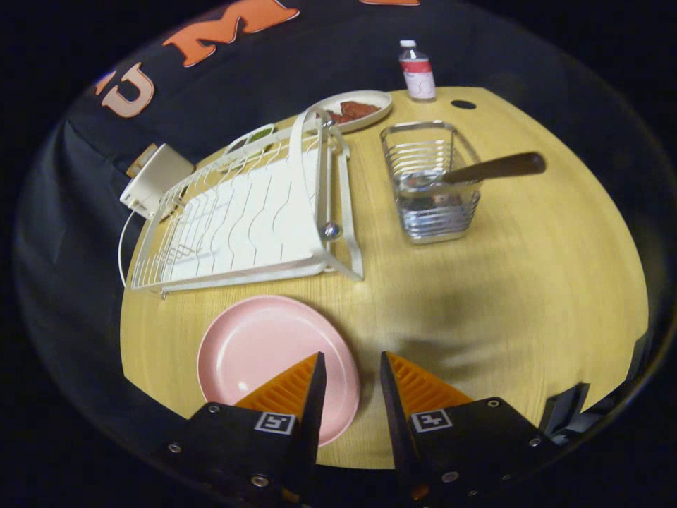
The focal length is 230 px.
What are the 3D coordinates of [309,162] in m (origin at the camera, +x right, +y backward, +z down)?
(-0.044, -0.323, -0.158)

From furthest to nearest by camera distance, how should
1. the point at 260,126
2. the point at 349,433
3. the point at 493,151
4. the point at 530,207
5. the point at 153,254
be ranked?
the point at 260,126 → the point at 153,254 → the point at 493,151 → the point at 530,207 → the point at 349,433

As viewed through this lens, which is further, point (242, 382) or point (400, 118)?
point (400, 118)

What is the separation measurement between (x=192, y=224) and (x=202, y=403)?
365 mm

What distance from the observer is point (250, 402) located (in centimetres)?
7.9

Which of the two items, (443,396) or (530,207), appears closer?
(443,396)

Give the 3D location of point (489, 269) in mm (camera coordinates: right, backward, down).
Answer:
(140, -182, 16)

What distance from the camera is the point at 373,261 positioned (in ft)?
0.756

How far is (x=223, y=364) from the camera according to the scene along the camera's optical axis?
0.718 ft

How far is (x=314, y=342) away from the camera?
0.200 meters

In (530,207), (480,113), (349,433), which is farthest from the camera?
(480,113)

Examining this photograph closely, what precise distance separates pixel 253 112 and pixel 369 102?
362 mm

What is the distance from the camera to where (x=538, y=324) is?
0.459 ft

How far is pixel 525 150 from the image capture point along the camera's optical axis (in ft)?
0.717

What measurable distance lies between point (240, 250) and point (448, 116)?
0.425m

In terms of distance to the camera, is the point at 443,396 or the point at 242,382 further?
the point at 242,382

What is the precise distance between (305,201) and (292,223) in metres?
0.133

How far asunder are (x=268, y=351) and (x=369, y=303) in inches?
4.69

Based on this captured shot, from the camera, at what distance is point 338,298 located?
0.225 m

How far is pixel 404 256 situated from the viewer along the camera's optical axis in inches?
8.70

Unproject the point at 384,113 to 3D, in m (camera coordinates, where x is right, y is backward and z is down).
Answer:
(0.077, -0.329, -0.283)

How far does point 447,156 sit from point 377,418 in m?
0.292

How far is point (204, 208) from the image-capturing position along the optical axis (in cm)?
38.7
